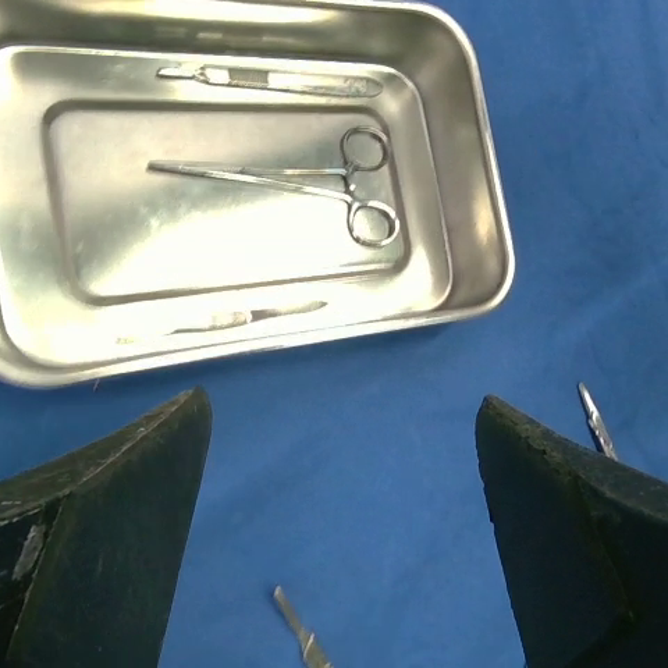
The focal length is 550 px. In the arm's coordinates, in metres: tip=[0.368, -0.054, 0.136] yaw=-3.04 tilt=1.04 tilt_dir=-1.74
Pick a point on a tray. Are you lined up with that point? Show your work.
Tray: at (98, 265)
Spot straight below the gripper: (241, 404)
Offset right in the image ~ -0.065 m
Offset up in the image ~ 0.062 m
Image right, in the arm's axes = (cos(yaw), sin(yaw)) = (cos(-3.04), sin(-3.04)) = (-0.995, -0.101)
Image up, in the arm's axes = (-sin(yaw), cos(yaw)) = (0.101, -0.995)
Move = offset right * image right + offset up * image up = -0.065 * (-0.995, -0.101) + 0.062 * (0.101, -0.995) = (0.071, -0.055) m
Target = tip + move = (0.368, -0.054) + (0.071, -0.055) = (0.439, -0.109) m
Distance to move = sqrt(0.071**2 + (-0.055)**2) = 0.090 m
Lined up (within 0.02 m)? 0.090 >= 0.02, so no
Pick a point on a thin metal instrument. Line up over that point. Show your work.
Thin metal instrument: at (351, 166)
Spot straight below the gripper: (241, 404)
Offset right in the image ~ 0.057 m
Offset up in the image ~ 0.127 m
Image right, in the arm's axes = (cos(yaw), sin(yaw)) = (cos(-3.04), sin(-3.04)) = (-0.995, -0.101)
Image up, in the arm's axes = (-sin(yaw), cos(yaw)) = (0.101, -0.995)
Move = offset right * image right + offset up * image up = 0.057 * (-0.995, -0.101) + 0.127 * (0.101, -0.995) = (-0.044, -0.132) m
Target = tip + move = (0.368, -0.054) + (-0.044, -0.132) = (0.324, -0.186) m
Distance to move = sqrt((-0.044)**2 + (-0.132)**2) = 0.139 m
Lined up already (within 0.02 m)? 0.139 >= 0.02, so no
